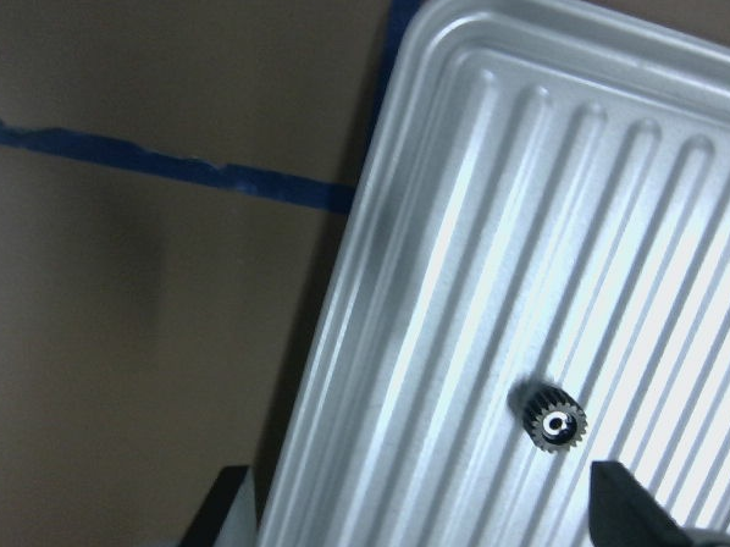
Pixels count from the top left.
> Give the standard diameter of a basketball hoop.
About 18 inches (46 cm)
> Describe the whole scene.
A silver metal tray with long raised ridges sits on a brown surface marked with strips of blue tape. A small dark toothed gear with a hole in its middle rests on the tray. Dark gripper fingertips show at the bottom edge of the view.
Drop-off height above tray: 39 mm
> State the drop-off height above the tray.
The drop-off height above the tray is 39 mm.
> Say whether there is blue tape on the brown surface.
Yes, there is.
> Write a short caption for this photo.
Small gear on a ridged metal tray
> From the camera, how far is the tray gear located at (554, 423)?
About 21.0 cm.
